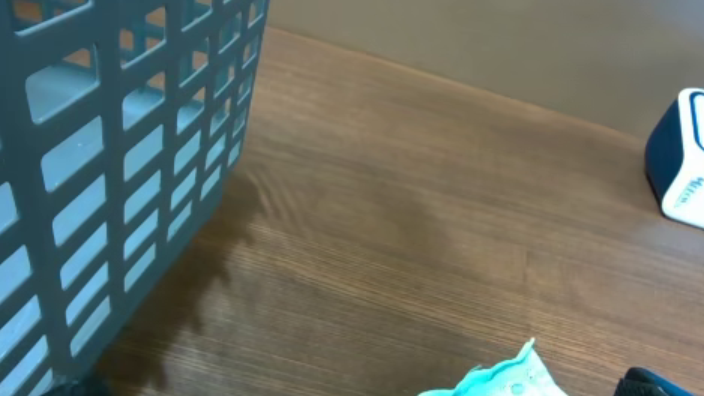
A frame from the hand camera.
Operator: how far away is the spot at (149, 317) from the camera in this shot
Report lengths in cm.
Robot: 26.6 centimeters
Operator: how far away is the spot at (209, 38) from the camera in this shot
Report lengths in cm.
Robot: 21.0 centimeters
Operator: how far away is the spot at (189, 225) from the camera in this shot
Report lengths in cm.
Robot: 28.5 centimeters
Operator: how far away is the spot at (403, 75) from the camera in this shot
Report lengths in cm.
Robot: 57.7 centimeters
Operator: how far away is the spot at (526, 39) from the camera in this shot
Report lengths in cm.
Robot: 55.5 centimeters
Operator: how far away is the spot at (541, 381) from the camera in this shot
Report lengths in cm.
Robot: 22.8 centimeters
